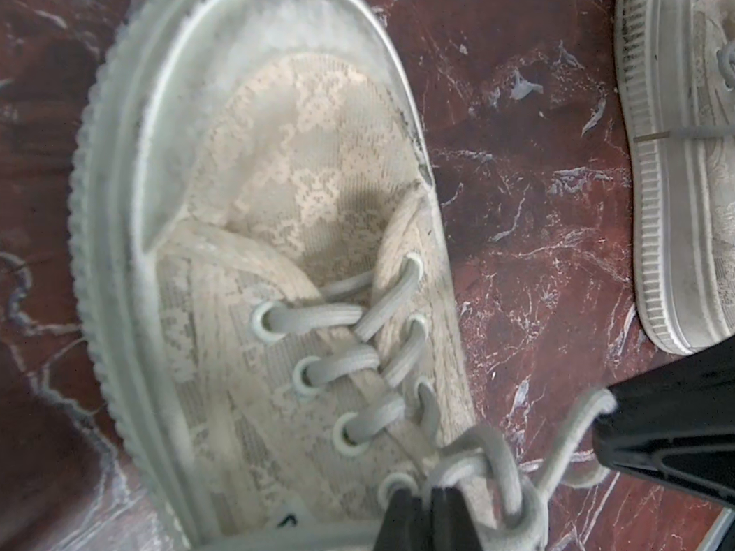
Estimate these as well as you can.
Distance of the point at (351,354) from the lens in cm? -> Approximately 11.5 cm
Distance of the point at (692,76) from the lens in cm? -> Approximately 22.9 cm
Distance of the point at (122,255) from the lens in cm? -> Approximately 10.5 cm
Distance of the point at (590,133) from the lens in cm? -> Approximately 25.1 cm
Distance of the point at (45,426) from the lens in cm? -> Approximately 13.6 cm
